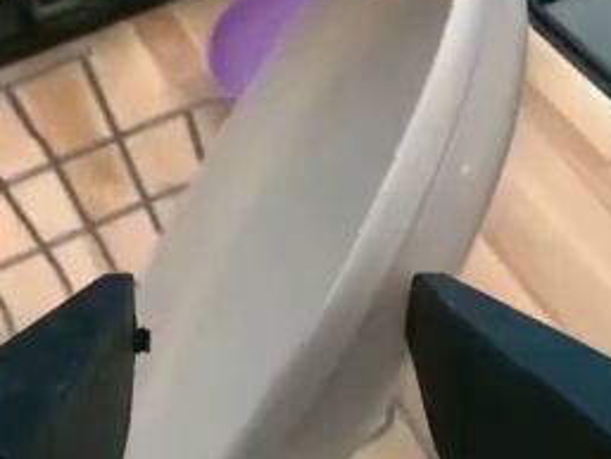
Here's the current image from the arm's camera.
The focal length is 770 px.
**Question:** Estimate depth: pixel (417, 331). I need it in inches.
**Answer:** 4.2 inches.

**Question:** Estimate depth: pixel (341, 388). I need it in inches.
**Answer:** 4.3 inches.

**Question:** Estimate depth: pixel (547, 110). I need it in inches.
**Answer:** 21.5 inches.

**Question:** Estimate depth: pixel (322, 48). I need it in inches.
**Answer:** 9.2 inches.

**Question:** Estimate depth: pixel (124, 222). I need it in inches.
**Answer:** 19.8 inches.

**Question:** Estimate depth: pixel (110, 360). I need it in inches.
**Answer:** 3.3 inches.

